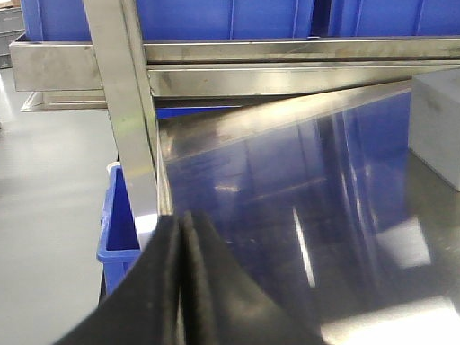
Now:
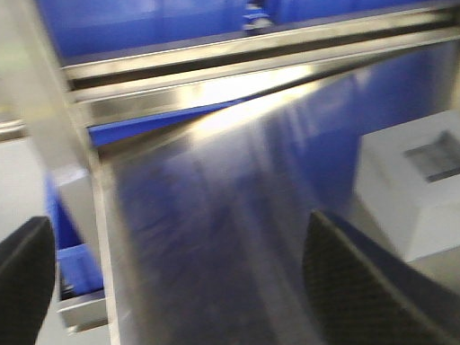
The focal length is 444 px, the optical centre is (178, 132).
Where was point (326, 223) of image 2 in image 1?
on the gripper
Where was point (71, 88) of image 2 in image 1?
[147, 62]
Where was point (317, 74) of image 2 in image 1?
[373, 80]
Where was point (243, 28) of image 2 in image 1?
[305, 37]
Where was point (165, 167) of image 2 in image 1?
[220, 131]
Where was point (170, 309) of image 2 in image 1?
[212, 210]
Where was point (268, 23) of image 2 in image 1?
[329, 37]
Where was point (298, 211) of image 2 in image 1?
[348, 157]
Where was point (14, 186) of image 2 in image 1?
[63, 245]
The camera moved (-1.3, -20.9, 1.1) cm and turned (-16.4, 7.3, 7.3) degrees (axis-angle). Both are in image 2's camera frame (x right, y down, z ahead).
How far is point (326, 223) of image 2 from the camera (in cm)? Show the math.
Match in image 1: it moves with the camera, so can't triangulate
Depth ≈ 10.4 cm
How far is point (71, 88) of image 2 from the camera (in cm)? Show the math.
Match in image 1: (147, 62)
Lens distortion: small
With the camera's turn undone = (147, 62) rotated by (16.4, -7.3, -7.3) degrees = (65, -72)
Disparity in y = -72 - 88 = -160 px
Pixels from centre = -72 - 132 = -204 px
Depth = (focal length · move down - pixels from centre · move ahead) / disparity = (444 · (-20.9) - (-204) · 1.1) / (-160) = (-9279.6 - (-224.4)) / (-160) = -9055.2 / (-160) = 56.6 cm
